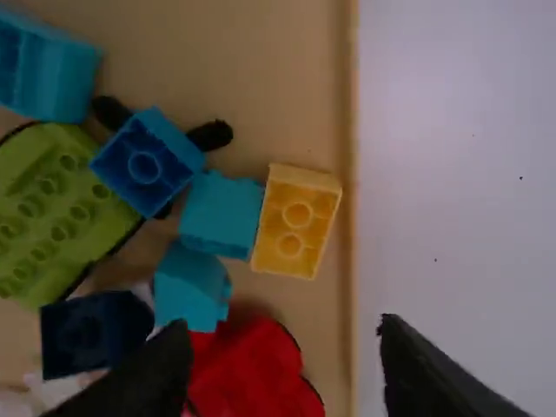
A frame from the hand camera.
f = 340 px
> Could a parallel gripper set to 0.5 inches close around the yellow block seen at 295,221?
no
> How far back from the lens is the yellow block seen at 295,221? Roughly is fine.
The depth at the yellow block seen at 295,221 is 6 inches.
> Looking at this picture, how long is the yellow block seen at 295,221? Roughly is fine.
Based on the photo, the length of the yellow block seen at 295,221 is estimated at 2 inches.
